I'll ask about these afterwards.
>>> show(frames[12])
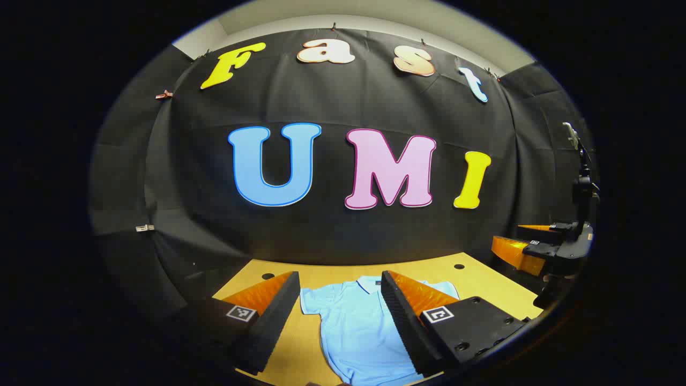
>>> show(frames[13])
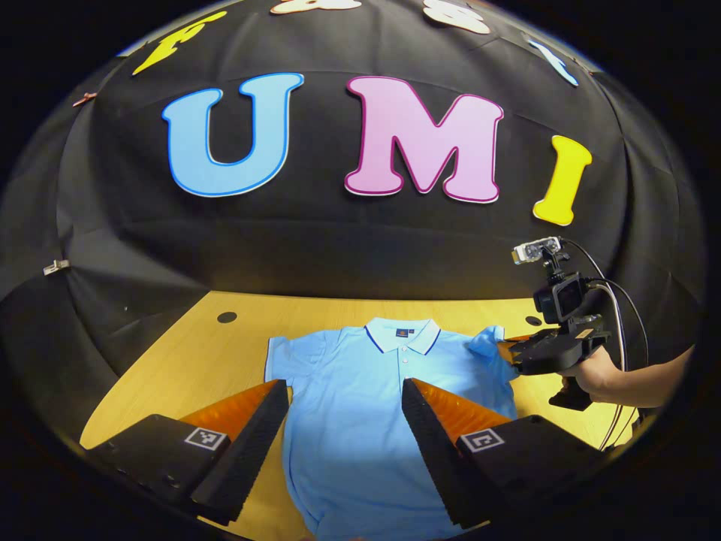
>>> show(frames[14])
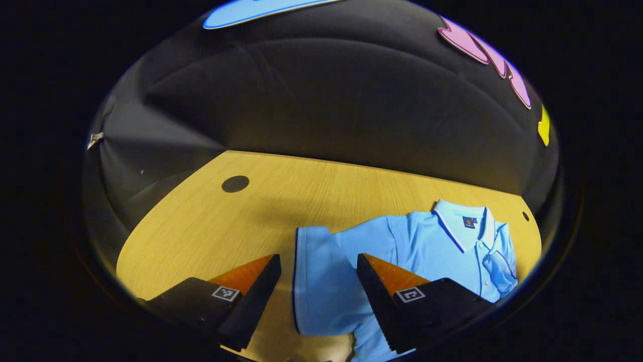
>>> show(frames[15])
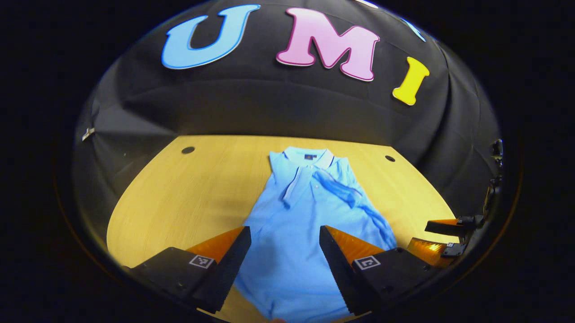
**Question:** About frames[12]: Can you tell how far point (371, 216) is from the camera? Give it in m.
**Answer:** 0.615m

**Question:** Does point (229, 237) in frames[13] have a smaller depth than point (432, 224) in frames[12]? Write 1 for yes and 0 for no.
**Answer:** 1

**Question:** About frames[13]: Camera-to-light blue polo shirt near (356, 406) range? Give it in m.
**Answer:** 0.310m

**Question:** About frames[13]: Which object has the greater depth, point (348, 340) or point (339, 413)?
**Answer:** point (348, 340)

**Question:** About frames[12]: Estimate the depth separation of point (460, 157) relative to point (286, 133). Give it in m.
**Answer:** 0.104m

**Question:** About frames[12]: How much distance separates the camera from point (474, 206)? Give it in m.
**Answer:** 0.654m

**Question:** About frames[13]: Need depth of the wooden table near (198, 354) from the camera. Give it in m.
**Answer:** 0.387m

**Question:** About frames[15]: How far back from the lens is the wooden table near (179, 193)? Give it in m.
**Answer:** 0.265m

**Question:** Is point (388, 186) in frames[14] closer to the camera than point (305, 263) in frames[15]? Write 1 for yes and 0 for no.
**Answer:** 0

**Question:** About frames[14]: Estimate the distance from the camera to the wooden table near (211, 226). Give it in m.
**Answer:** 0.158m

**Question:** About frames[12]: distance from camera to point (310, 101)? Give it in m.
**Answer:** 0.504m

